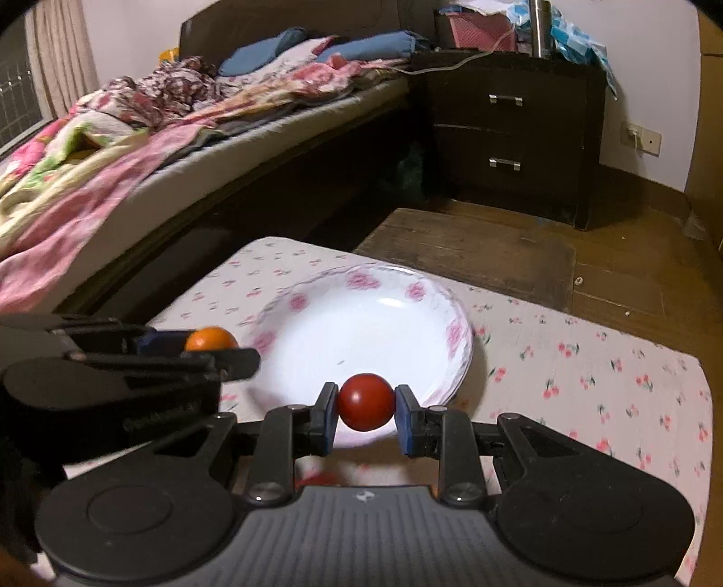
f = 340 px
Find the distance between the point at (x=601, y=239) and the camera.
Answer: about 807 millimeters
Not the pixel distance, the real one: how far is the point at (x=420, y=373) from the point at (x=288, y=66)?
Answer: about 1191 millimeters
What's the camera's distance to the point at (x=471, y=462)?
Answer: about 67 millimeters
From where the camera stands, is the point at (x=400, y=98) or the point at (x=420, y=373) closer?
Answer: the point at (x=420, y=373)
Let me check the distance from the point at (x=400, y=98) to the point at (x=375, y=444).
Answer: about 911 millimeters
How do the point at (x=288, y=66) and the point at (x=517, y=283) compare, which is closer to the camera?
Answer: the point at (x=517, y=283)
Depth estimate for the point at (x=375, y=444), please.
Answer: about 226 millimeters
dist the point at (x=471, y=462) to the point at (x=601, y=239)?
Answer: about 1039 millimeters
